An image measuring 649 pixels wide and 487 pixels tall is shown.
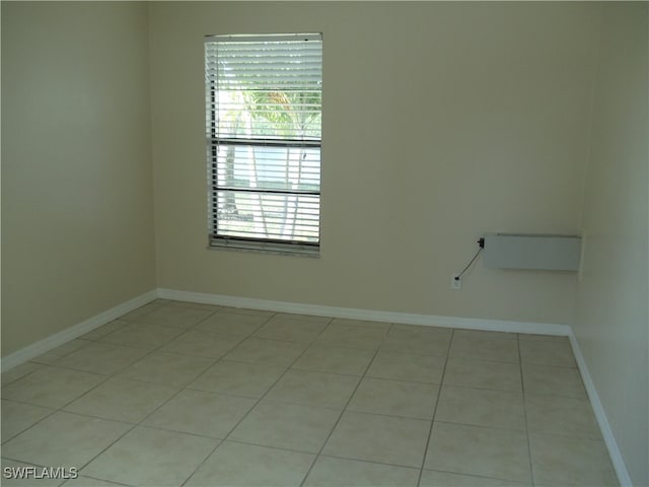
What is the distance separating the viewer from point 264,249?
4609mm

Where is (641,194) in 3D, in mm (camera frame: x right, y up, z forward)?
(1321, 205, 2451)

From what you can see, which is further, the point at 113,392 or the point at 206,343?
the point at 206,343

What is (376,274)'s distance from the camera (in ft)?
14.4

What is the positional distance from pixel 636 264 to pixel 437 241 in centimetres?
184

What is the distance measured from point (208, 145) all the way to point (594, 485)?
3420 millimetres

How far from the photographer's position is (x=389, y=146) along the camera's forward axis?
4.18 metres

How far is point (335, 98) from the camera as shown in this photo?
13.8ft

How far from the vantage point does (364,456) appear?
101 inches

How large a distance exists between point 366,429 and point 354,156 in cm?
210

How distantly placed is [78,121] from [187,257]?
1.40m

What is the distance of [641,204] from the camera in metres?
2.44

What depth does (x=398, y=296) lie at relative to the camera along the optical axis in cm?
437

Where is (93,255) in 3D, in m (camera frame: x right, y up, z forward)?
(-1.59, -0.08, 4.06)

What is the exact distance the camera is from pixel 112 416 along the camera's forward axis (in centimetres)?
289

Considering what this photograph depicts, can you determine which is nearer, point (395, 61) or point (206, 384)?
point (206, 384)

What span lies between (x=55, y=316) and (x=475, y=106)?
3.09 meters

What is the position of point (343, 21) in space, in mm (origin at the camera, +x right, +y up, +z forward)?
(132, 1554, 4125)

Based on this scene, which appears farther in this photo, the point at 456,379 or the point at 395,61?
the point at 395,61

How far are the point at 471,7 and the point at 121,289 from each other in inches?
125

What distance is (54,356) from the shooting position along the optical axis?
11.8ft
